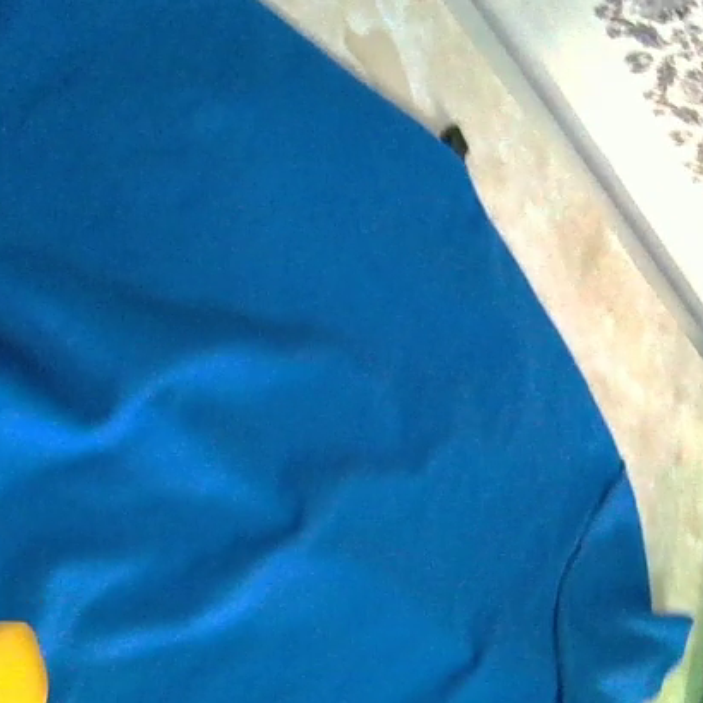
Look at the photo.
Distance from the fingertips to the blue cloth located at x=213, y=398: 17.0 cm.
